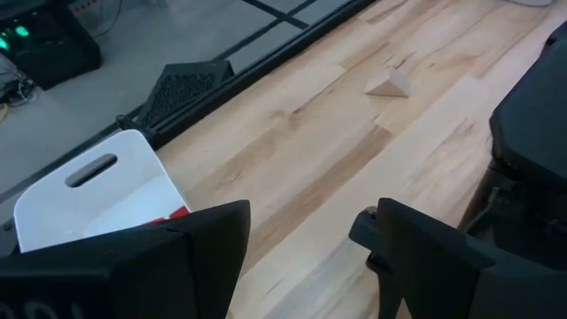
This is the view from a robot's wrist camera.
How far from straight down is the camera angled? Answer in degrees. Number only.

37

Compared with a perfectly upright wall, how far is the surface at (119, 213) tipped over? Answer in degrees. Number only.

89

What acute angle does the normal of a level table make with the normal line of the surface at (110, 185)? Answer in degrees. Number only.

86

